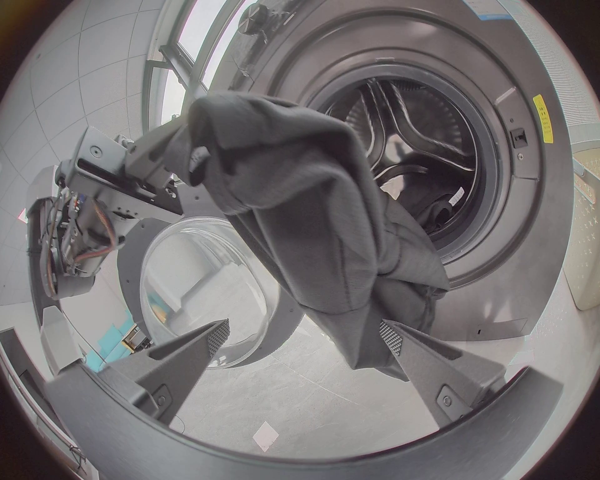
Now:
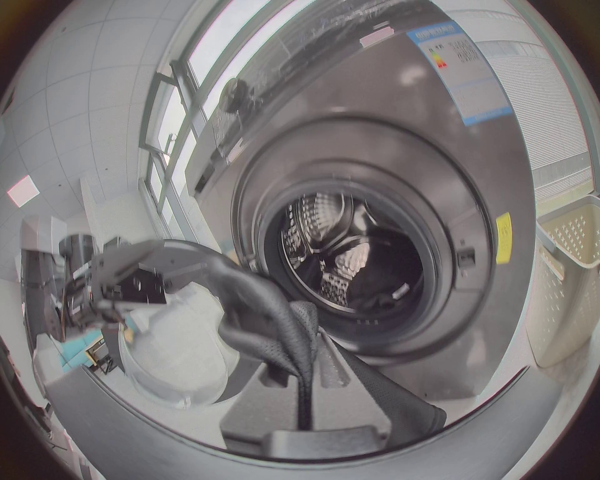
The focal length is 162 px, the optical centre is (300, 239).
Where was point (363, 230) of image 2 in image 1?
[396, 161]
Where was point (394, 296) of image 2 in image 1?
[451, 203]
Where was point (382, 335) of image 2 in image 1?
[443, 251]
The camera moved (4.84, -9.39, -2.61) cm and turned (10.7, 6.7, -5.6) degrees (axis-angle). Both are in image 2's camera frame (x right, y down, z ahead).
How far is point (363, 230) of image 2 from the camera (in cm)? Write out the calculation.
In image 1: (396, 161)
Lens distortion: too large to triangulate
Depth by eye ≈ 48.1 cm
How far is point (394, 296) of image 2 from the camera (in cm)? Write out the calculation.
In image 1: (451, 203)
Lens distortion: too large to triangulate
Depth by eye ≈ 24.9 cm
